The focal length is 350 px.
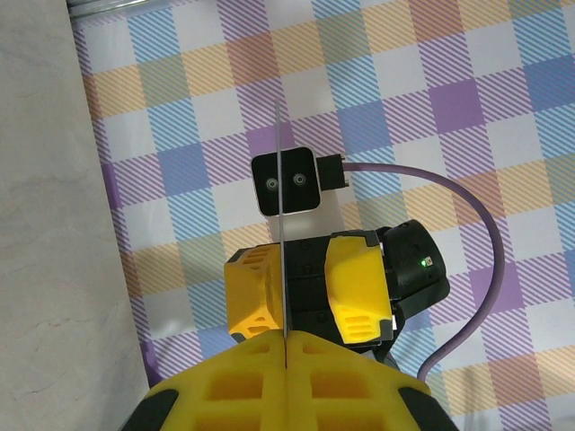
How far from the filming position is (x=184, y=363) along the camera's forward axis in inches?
26.78

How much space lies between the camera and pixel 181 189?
2.231 feet

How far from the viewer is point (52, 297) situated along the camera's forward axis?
1.383 feet

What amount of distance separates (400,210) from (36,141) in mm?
590

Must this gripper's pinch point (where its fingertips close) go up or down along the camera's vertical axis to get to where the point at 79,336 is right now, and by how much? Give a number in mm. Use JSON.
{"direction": "down", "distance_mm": 120}

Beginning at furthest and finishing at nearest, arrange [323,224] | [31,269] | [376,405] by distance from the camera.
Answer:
[31,269], [323,224], [376,405]

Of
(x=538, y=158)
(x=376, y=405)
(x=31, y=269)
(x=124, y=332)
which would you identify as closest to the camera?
(x=376, y=405)

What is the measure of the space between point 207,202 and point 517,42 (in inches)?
26.05

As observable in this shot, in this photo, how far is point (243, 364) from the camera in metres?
0.072

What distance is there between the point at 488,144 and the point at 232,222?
510 millimetres

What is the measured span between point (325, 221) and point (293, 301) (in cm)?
5.8

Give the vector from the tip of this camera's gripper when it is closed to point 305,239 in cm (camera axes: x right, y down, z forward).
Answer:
(1.4, -2.1, 13.3)

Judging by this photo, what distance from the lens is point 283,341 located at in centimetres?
8.2

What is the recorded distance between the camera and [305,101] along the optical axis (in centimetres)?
67.4

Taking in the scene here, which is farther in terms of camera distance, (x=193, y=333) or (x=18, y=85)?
(x=193, y=333)

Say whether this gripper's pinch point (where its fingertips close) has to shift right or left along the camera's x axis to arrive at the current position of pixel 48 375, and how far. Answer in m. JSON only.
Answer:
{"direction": "left", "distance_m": 0.261}

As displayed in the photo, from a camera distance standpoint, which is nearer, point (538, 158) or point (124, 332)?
point (124, 332)

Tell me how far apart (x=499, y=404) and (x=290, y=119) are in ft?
2.212

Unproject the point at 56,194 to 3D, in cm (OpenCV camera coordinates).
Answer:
(-30.4, -3.0, 46.9)

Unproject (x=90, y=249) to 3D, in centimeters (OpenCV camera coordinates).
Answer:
(-28.5, 4.8, 51.9)

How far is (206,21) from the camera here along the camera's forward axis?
67.6 centimetres

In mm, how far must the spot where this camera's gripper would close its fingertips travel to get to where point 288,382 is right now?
28

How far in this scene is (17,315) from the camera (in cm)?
36.6

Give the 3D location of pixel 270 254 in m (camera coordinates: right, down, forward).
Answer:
(-0.006, 0.020, 0.186)

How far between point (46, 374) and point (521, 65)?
35.22 inches

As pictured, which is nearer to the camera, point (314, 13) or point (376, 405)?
point (376, 405)

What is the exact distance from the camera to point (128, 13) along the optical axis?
2.216 feet
